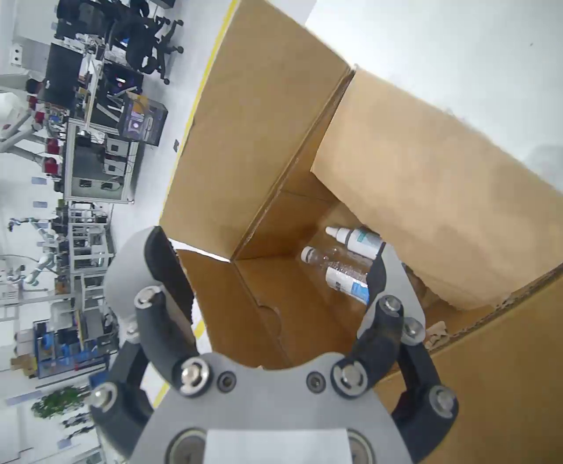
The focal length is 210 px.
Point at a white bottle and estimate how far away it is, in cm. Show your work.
Location: (362, 242)
Opposite edges: (348, 249), (357, 228)
Span in the image = √((357 - 348)² + (249 - 228)²) = 23 px
True span ≈ 3.6 cm
Depth = focal length · true span / span in the image = 210 · 3.6 / 23 = 32.9 cm
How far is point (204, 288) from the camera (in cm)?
26.1
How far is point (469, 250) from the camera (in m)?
0.163
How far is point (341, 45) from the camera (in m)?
0.377
